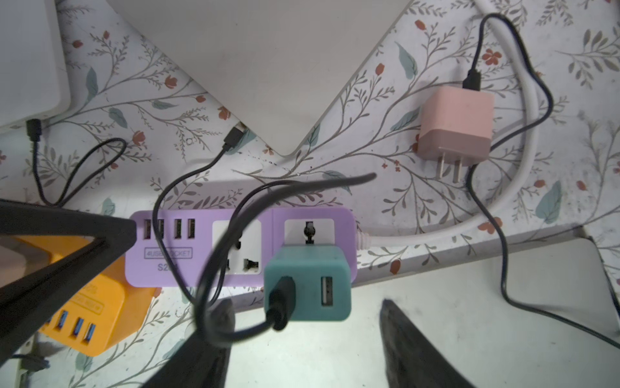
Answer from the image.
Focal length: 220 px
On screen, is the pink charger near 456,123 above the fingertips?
yes
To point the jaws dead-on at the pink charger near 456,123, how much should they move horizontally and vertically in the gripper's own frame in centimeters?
right: 10.3 centimetres / up: 5.9 centimetres
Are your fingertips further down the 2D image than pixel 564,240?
yes
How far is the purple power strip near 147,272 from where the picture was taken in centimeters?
14.9 centimetres
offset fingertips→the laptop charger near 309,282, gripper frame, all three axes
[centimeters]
right: 0.0 centimetres / up: 0.9 centimetres / forward: 0.8 centimetres
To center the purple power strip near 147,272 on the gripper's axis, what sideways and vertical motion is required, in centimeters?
left: 11.1 centimetres / down: 2.6 centimetres
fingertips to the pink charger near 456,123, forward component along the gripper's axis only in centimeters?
9.4 centimetres
